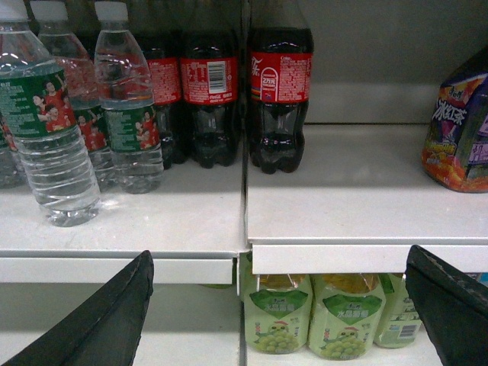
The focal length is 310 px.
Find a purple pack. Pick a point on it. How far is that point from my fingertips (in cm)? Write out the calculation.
Where the fingertips would meet: pixel (277, 259), depth ≈ 10.1 cm
Purple pack: pixel (461, 130), depth ≈ 36.4 cm
Forward = object depth − fingertip depth = 36.4 − 10.1 = 26.3 cm
Right of the fingertips ≈ 24.6 cm
Down from the fingertips ≈ -9.6 cm
Distance = √(forward² + right² + down²) = √(26.3² + 24.6² + (-9.6)²) = 37.3 cm
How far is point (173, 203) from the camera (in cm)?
39.2
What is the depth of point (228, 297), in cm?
57.1
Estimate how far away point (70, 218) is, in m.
0.342
